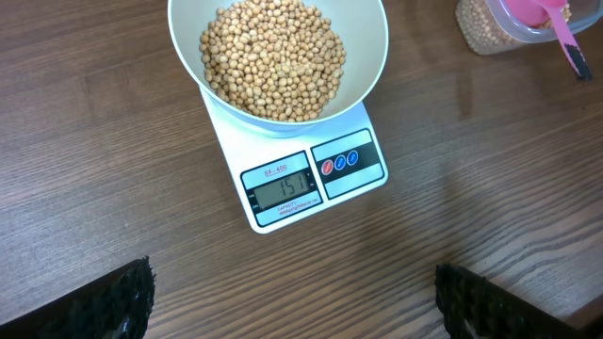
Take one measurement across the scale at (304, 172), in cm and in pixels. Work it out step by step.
Real size ~ 15.0 cm
Edge pixels: (228, 164), (367, 113)
Size in the image = sqrt((367 - 228)**2 + (164 - 113)**2) = 148 px
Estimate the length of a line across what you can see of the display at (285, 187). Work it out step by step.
Real size ~ 5.1 cm
Edge pixels: (257, 199), (306, 180)
Size in the image = sqrt((306 - 257)**2 + (199 - 180)**2) = 53 px
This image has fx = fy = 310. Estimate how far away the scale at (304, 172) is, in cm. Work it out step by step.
Distance = focal length * real size / size in the image = 310 * 15.0 / 148 = 31.4 cm
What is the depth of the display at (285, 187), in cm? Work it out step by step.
Distance = focal length * real size / size in the image = 310 * 5.1 / 53 = 29.8 cm
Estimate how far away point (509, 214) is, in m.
0.363
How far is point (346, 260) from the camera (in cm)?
31.4
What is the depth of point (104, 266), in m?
0.269
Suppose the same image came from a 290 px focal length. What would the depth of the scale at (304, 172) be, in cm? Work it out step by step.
Distance = focal length * real size / size in the image = 290 * 15.0 / 148 = 29.4 cm
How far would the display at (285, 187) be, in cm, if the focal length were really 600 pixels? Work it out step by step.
Distance = focal length * real size / size in the image = 600 * 5.1 / 53 = 57.7 cm
